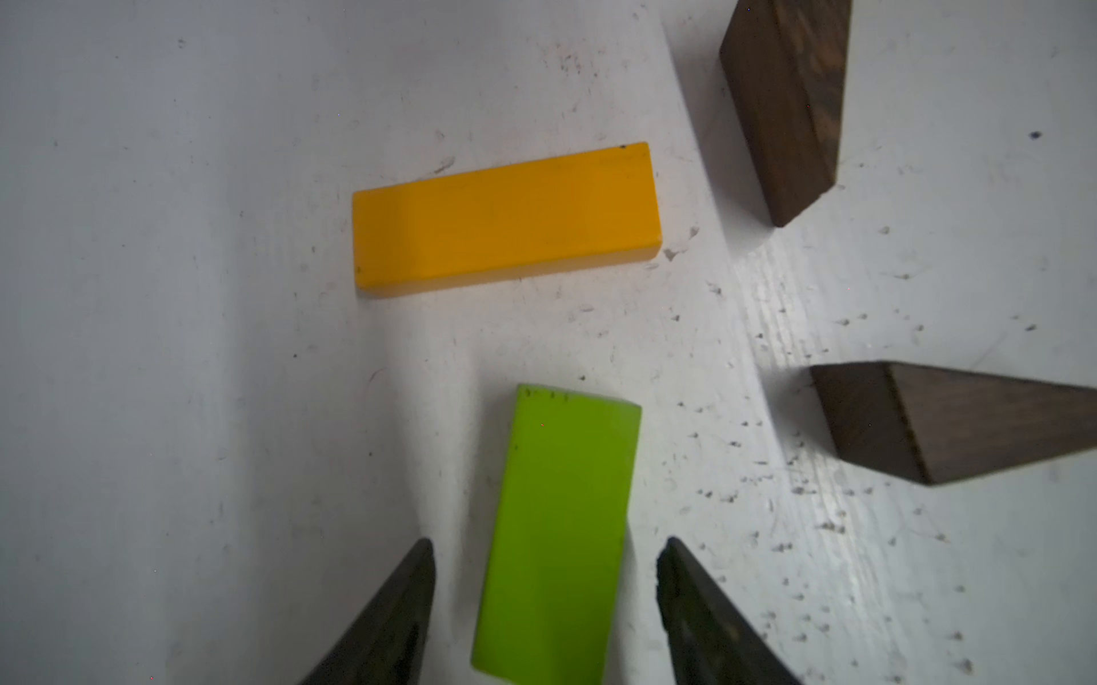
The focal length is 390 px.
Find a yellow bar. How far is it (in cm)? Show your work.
Position in the image: (504, 220)
Edge pixels: (353, 246), (657, 199)
Apparent size = √((657 − 353)² + (246 − 199)²) = 308 px
Physical size ≈ 9.0 cm
Distance = focal length × physical size / apparent size = 390 × 9.0 / 308 = 11.4 cm
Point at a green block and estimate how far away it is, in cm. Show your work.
Position in the image: (557, 527)
Edge pixels: (494, 529), (623, 551)
Apparent size = √((623 − 494)² + (551 − 529)²) = 131 px
Physical size ≈ 3.1 cm
Distance = focal length × physical size / apparent size = 390 × 3.1 / 131 = 9.2 cm
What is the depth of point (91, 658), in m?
0.128
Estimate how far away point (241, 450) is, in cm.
13.0
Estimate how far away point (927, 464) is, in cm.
8.2
